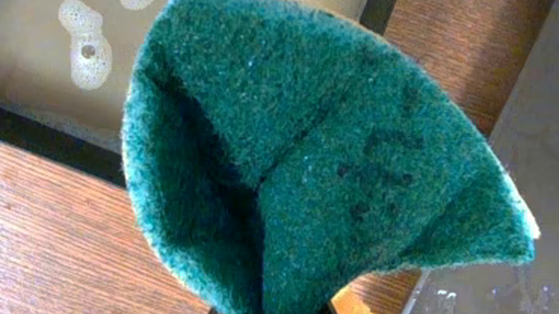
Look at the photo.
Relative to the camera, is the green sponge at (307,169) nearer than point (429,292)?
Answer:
Yes
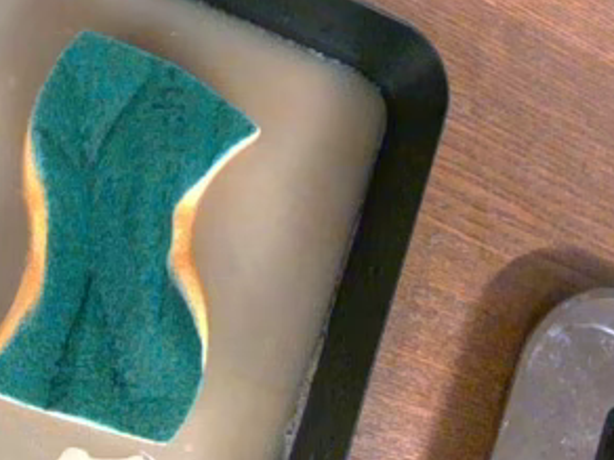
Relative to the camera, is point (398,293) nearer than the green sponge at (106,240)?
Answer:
No
